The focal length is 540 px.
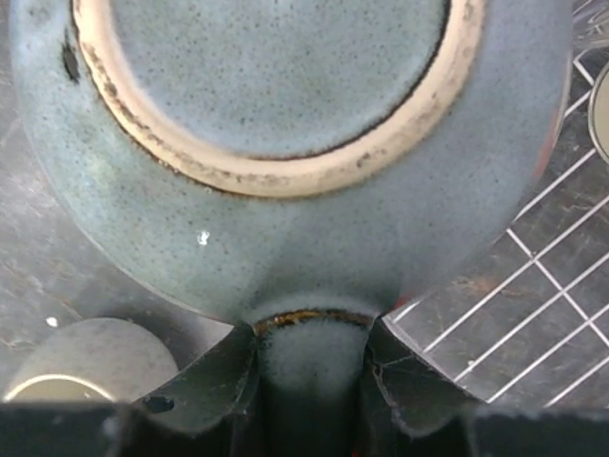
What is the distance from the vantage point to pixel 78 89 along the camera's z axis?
0.074 m

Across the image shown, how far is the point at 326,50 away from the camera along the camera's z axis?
0.069 metres

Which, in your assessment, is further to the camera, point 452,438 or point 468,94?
point 468,94

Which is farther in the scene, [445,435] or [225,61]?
[225,61]

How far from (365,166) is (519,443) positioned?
0.150 ft

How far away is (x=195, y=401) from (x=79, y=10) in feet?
0.180

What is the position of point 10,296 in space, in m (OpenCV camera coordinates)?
(-0.200, 0.046, 0.368)

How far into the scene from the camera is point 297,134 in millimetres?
71

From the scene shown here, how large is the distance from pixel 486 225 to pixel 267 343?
3.9cm

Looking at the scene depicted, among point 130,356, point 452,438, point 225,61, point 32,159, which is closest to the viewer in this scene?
point 452,438

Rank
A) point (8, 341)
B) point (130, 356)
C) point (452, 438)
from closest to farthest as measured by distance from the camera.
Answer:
point (452, 438) → point (130, 356) → point (8, 341)

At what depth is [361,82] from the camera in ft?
0.228

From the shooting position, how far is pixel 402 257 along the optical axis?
0.078 meters

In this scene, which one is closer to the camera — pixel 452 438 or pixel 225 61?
pixel 452 438

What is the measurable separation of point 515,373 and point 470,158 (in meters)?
0.332

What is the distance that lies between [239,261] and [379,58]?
3.3 centimetres

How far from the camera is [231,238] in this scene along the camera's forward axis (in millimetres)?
76

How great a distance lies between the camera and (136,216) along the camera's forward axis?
78 mm

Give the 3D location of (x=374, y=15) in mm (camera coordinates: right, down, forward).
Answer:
(9, -27, 68)

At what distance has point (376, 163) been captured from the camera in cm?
7.2

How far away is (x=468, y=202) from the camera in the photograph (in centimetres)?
7.8

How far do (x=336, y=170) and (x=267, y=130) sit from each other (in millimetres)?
10

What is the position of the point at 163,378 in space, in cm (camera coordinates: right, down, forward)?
(-8.4, 9.0, 32.3)
